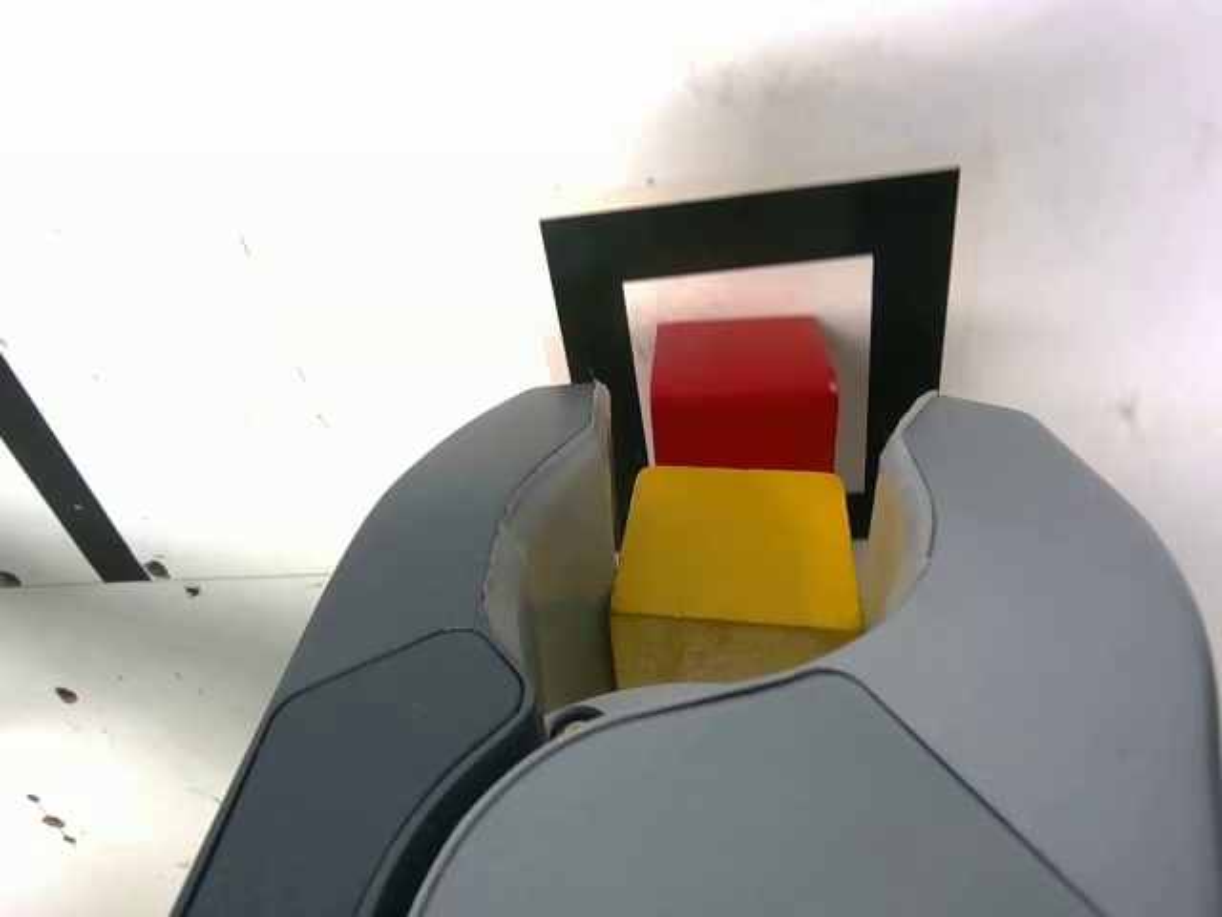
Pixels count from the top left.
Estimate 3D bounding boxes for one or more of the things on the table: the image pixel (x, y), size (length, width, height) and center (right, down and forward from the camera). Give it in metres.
red cube: [745, 394]; [0.040, 0.022, 0.038]; [0.031, -0.018, 0.180] m

